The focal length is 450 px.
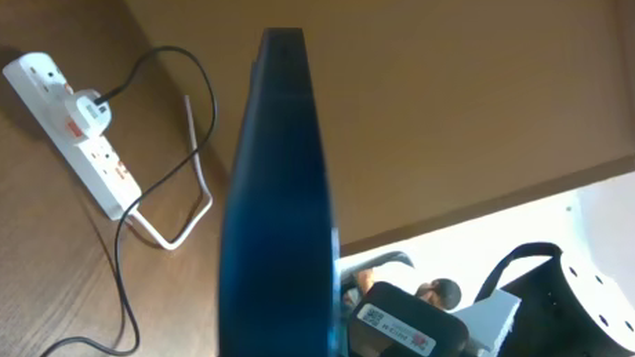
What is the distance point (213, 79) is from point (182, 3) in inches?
5.67

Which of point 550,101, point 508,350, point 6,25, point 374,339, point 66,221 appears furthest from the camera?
point 550,101

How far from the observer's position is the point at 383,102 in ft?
2.856

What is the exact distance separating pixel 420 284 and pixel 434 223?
1.927 metres

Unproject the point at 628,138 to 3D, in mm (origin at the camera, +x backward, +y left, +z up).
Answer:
(-880, -582, 74)

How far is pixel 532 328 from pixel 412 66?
26.25 inches

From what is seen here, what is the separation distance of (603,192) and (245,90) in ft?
8.070

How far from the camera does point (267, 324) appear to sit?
5.8cm

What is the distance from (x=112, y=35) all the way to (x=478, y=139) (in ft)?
2.248

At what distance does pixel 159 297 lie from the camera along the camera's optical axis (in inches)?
21.94

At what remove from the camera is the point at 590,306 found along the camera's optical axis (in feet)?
0.743

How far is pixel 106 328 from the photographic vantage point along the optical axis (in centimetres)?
44.9

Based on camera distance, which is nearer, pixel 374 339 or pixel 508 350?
pixel 374 339

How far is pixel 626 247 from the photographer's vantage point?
2.706m

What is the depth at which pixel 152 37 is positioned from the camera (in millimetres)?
840

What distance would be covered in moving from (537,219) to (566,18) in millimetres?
2122

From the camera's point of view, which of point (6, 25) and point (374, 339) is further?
point (6, 25)

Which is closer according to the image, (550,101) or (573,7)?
(573,7)

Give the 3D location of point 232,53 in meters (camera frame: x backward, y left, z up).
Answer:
(-0.845, 0.161, 0.235)

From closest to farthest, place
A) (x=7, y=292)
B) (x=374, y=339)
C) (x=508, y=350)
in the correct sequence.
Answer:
(x=374, y=339)
(x=508, y=350)
(x=7, y=292)

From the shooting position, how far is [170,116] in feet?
2.616

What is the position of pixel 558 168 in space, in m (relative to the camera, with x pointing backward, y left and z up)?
(-0.915, -0.473, 0.018)

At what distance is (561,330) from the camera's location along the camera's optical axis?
0.745 ft
